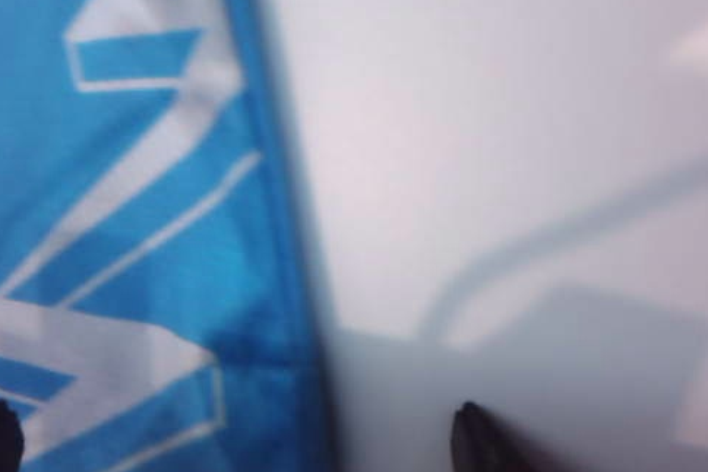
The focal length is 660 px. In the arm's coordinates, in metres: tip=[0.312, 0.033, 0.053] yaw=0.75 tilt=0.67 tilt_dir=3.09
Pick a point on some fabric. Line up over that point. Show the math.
Fabric: at (63, 237)
Spot straight below the gripper: (320, 371)
Gap right in the picture ≈ -0.064 m
Gap up in the picture ≈ 0.017 m
Picture right, in the arm's axes = (cos(yaw), sin(yaw)) = (cos(0.75), sin(0.75)) = (0.732, 0.682)
Picture up, in the arm's axes = (-sin(yaw), cos(yaw)) = (-0.682, 0.732)
Move = gap right × picture right + gap up × picture up = -0.064 × (0.732, 0.682) + 0.017 × (-0.682, 0.732) = (-0.058, -0.031) m
New position = tip + move = (0.312, 0.033) + (-0.058, -0.031) = (0.254, 0.002) m
Distance to move = √((-0.058)² + (-0.031)²) = 0.066 m
Lined up before the move (within 0.02 m)? 0.066 ≥ 0.02, so no
